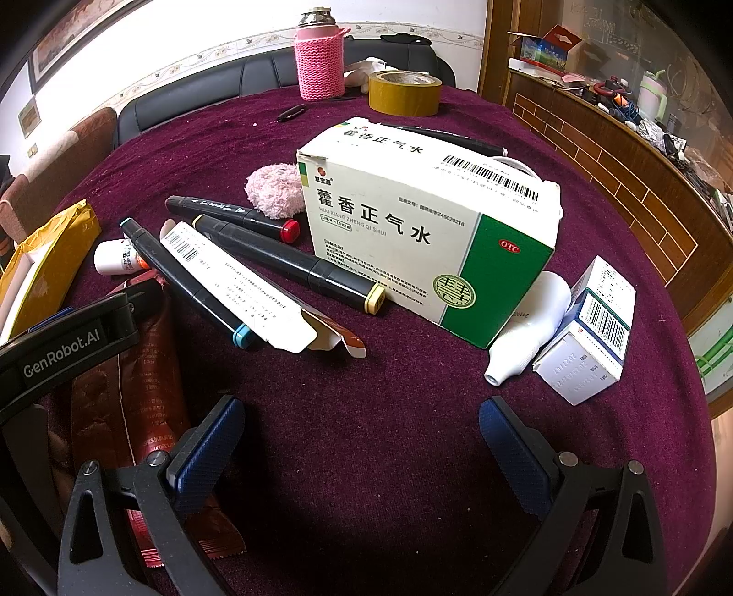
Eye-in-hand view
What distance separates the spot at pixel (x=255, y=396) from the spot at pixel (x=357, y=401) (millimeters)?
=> ~45 mm
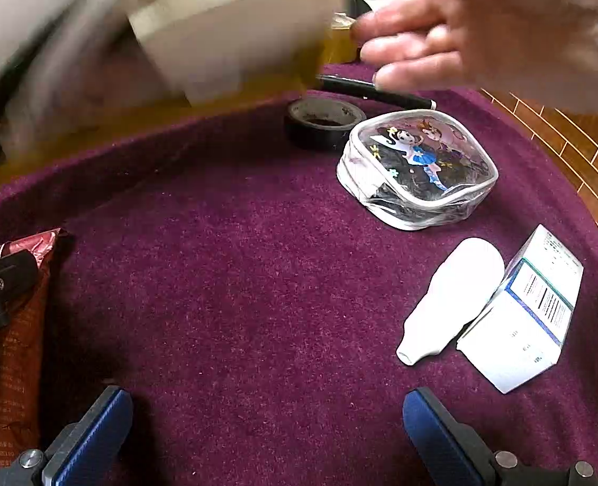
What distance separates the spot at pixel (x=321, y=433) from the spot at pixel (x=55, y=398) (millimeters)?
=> ~109 mm
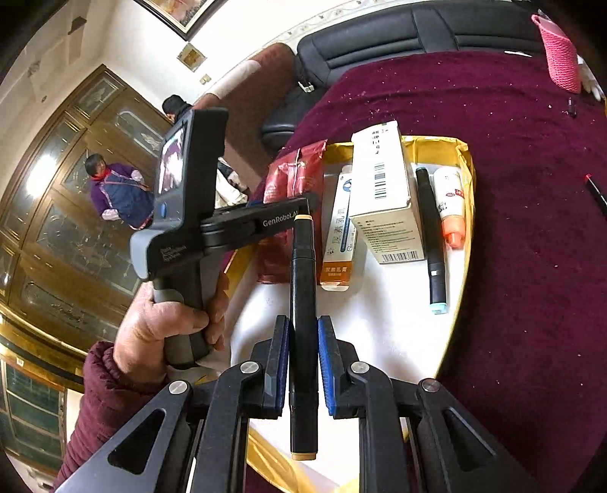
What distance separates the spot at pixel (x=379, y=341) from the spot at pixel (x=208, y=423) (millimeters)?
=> ~144 mm
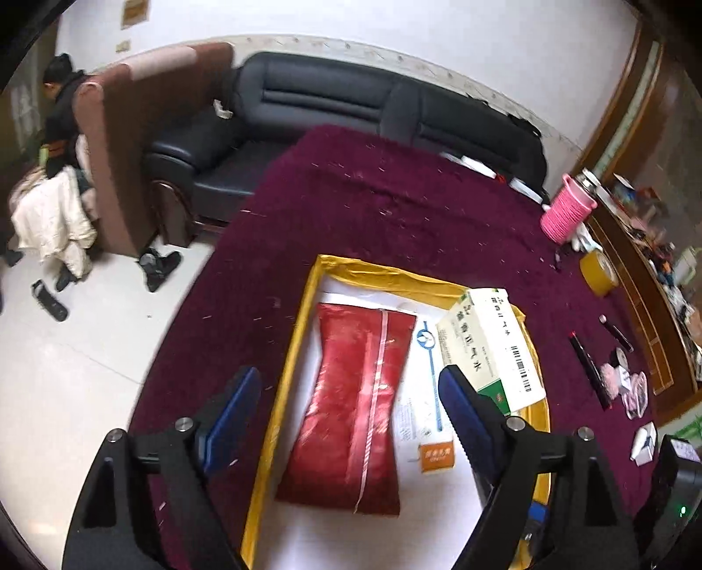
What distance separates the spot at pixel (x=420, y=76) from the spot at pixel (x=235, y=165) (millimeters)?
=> ~1119 mm
